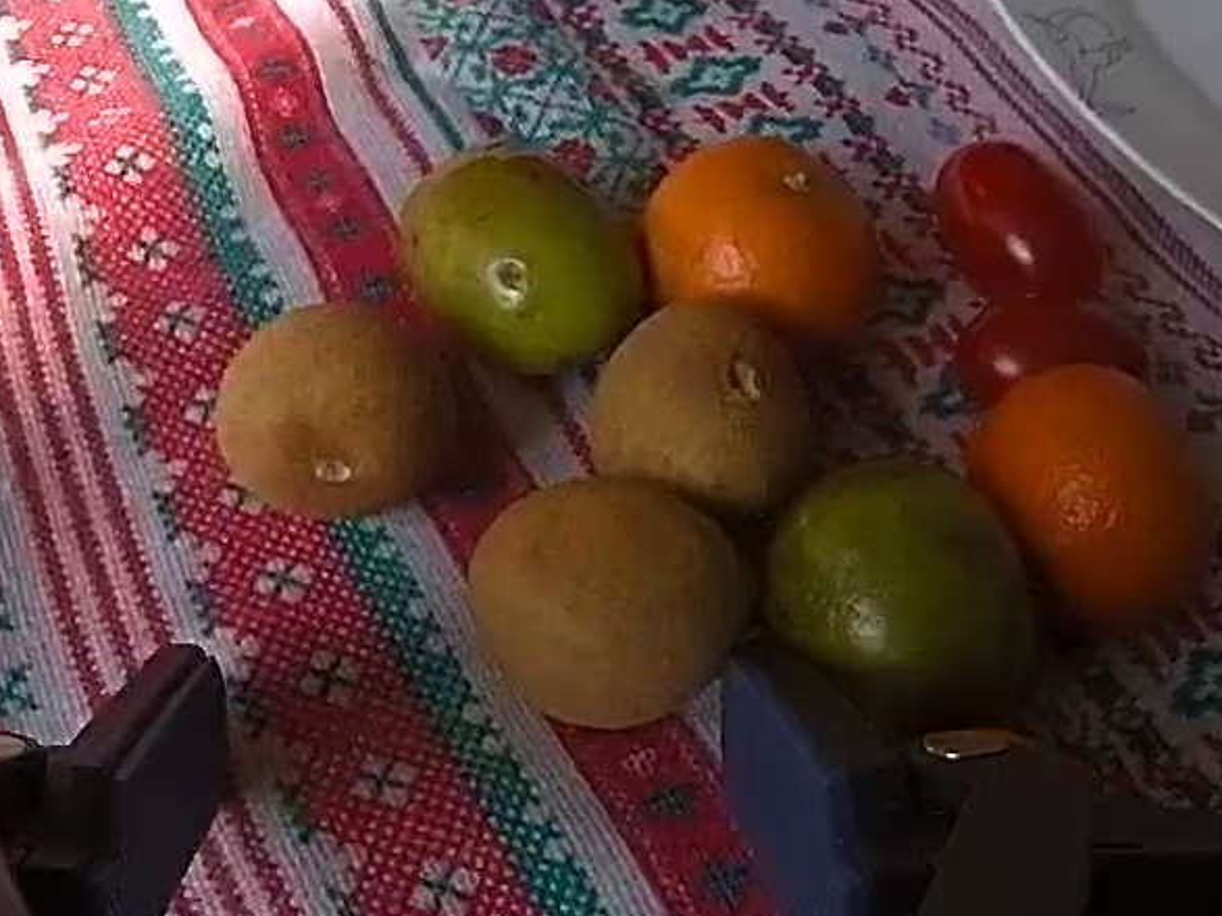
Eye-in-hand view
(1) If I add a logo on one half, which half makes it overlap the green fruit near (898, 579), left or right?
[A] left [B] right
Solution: B
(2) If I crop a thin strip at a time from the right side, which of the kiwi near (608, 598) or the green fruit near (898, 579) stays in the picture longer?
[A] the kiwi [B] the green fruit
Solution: A
